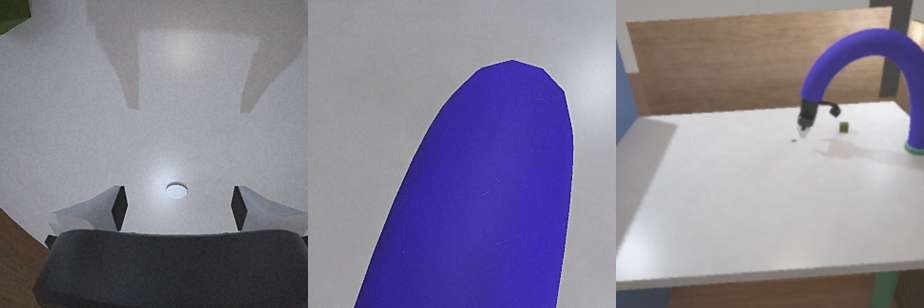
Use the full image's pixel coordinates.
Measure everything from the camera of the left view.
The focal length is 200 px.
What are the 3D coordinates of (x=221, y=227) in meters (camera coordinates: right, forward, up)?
(0.075, 0.209, -0.086)

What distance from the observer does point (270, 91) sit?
11.0 cm

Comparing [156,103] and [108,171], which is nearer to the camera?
[156,103]

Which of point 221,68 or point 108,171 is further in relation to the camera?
point 108,171

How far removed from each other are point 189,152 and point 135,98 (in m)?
0.057

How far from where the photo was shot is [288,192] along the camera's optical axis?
0.165 metres

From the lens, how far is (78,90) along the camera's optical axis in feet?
0.421

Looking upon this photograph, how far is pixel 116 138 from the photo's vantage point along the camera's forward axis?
14.9cm

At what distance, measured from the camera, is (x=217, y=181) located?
164 millimetres

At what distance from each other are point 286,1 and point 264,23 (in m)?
0.021

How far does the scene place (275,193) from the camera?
167 mm

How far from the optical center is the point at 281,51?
0.093m

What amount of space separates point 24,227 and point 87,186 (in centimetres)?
22.3

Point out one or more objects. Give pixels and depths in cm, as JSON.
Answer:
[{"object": "coin", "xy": [176, 191], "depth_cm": 17.4}, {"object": "cube", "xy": [6, 14], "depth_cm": 7.5}]

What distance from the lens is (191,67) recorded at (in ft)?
0.362

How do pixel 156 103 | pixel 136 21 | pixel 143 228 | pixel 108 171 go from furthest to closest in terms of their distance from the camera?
pixel 143 228
pixel 108 171
pixel 156 103
pixel 136 21

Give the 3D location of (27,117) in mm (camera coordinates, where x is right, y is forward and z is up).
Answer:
(-111, 148, 30)

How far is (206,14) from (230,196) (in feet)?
0.498
